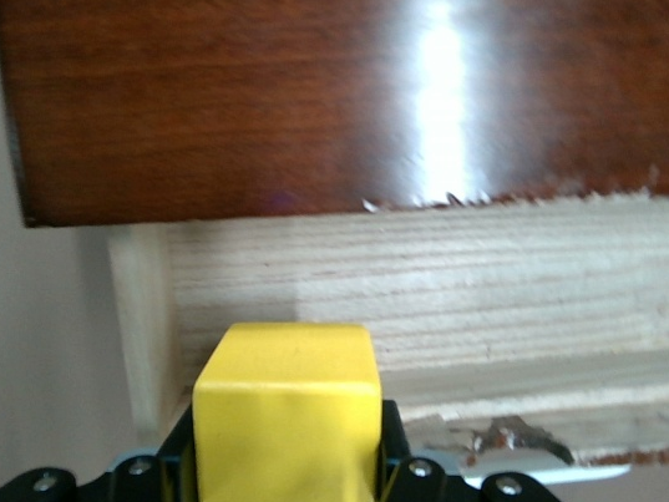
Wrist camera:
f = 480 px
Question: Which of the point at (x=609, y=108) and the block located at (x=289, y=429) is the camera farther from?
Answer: The point at (x=609, y=108).

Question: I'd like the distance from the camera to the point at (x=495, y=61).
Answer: 15.3 centimeters.

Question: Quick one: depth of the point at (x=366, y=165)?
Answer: 15.4 centimeters.

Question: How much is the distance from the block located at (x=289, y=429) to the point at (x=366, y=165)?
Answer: 8.2 centimeters.

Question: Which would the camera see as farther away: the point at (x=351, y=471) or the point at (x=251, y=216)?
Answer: The point at (x=251, y=216).

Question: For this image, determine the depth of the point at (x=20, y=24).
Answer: 14.1 centimeters.

